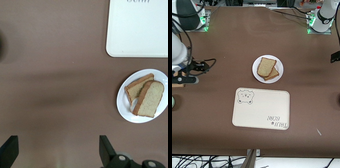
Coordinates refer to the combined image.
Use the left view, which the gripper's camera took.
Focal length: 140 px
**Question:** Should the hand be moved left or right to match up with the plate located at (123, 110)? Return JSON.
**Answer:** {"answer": "right"}

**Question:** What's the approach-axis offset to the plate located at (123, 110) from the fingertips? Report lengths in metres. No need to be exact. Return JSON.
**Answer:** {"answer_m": 0.37}

